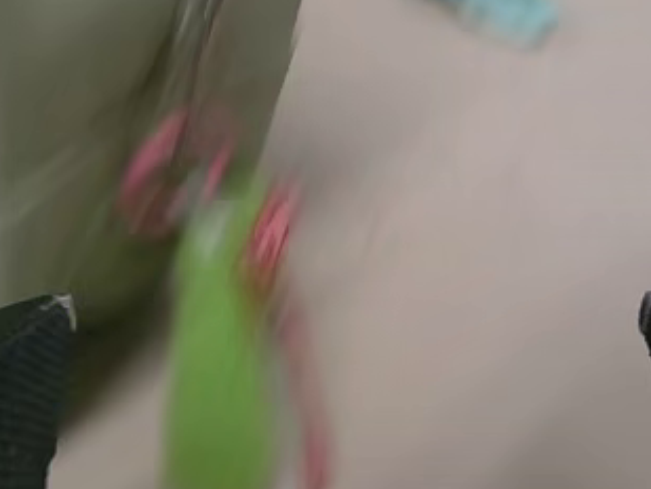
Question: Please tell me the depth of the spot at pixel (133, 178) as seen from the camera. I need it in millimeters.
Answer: 143

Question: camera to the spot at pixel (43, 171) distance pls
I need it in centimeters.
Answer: 12.4

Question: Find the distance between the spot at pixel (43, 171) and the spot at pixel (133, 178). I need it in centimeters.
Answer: 2.1

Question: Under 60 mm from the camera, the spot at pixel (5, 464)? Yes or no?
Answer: no

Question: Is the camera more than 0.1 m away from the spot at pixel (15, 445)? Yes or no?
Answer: no

